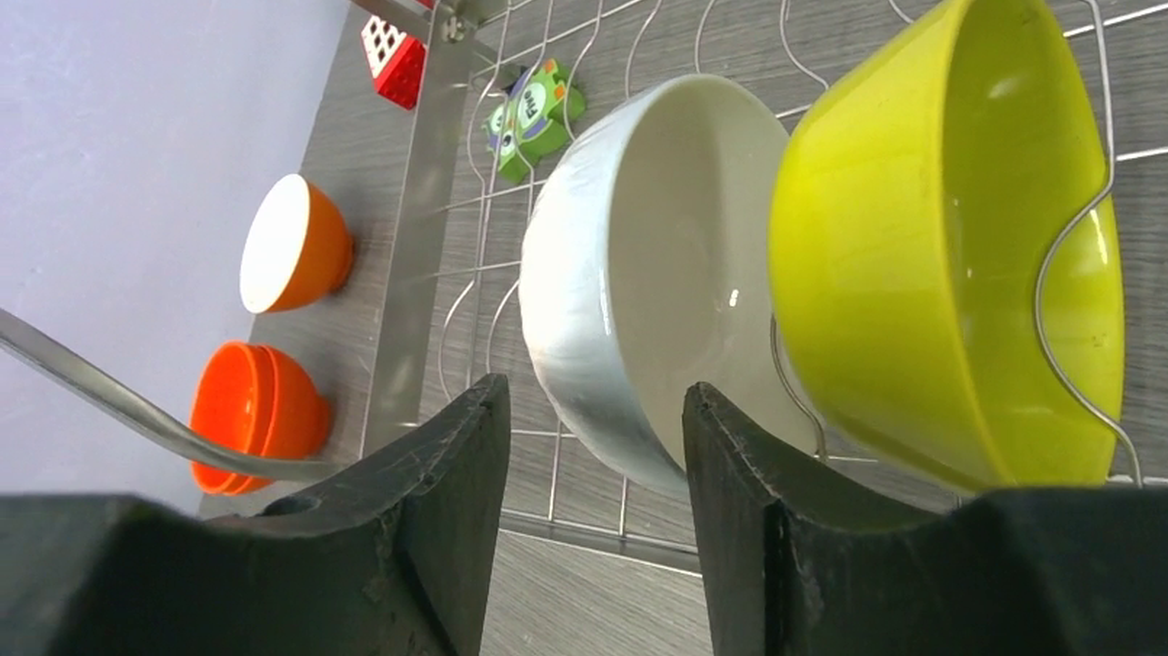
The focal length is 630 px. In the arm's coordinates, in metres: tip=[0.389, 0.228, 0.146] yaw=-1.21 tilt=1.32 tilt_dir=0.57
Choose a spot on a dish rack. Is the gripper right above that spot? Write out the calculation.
Dish rack: pixel (639, 23)
Going straight down, the gripper lands at: (594, 394)
Error right in the picture ≈ -0.064 m (measured parallel to the ground, though from here the point appears right of the landing spot)
Error up in the picture ≈ 0.254 m
Picture right, in the arm's axes = (cos(yaw), sin(yaw)) = (cos(-1.21), sin(-1.21)) = (0.353, -0.936)
Picture up, in the arm's axes = (-sin(yaw), cos(yaw)) = (0.936, 0.353)
Move = error right × picture right + error up × picture up = -0.064 × (0.353, -0.936) + 0.254 × (0.936, 0.353) = (0.215, 0.150) m
Target = tip + move = (0.389, 0.228) + (0.215, 0.150) = (0.604, 0.378) m
Length of the move = √(0.215² + 0.150²) = 0.262 m
Lined up (within 0.02 m)? 0.262 ≥ 0.02, so no
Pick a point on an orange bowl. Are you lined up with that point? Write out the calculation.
Orange bowl: pixel (301, 244)
Going straight down, the gripper lands at: (594, 394)
Error right in the picture ≈ -0.365 m
Error up in the picture ≈ 0.197 m
Picture right, in the arm's axes = (cos(yaw), sin(yaw)) = (cos(-1.21), sin(-1.21)) = (0.353, -0.936)
Picture up, in the arm's axes = (-sin(yaw), cos(yaw)) = (0.936, 0.353)
Move = error right × picture right + error up × picture up = -0.365 × (0.353, -0.936) + 0.197 × (0.936, 0.353) = (0.056, 0.411) m
Target = tip + move = (0.389, 0.228) + (0.056, 0.411) = (0.445, 0.639) m
Length of the move = √(0.056² + 0.411²) = 0.415 m
Lined up (within 0.02 m)? 0.415 ≥ 0.02, so no
